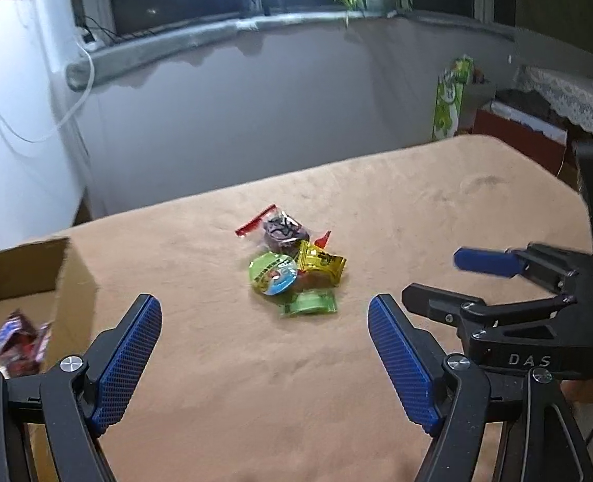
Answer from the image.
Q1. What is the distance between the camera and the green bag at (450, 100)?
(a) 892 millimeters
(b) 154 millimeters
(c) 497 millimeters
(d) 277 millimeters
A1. (a)

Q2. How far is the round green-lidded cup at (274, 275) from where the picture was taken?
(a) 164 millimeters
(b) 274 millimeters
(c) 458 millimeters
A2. (b)

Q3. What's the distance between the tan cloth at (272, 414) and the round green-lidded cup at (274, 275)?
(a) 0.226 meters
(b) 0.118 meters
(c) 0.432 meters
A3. (b)

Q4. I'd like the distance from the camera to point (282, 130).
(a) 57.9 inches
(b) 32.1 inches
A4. (b)

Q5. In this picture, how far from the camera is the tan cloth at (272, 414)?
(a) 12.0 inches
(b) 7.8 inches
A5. (b)

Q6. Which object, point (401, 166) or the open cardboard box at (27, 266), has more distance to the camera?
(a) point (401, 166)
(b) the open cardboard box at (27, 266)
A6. (a)

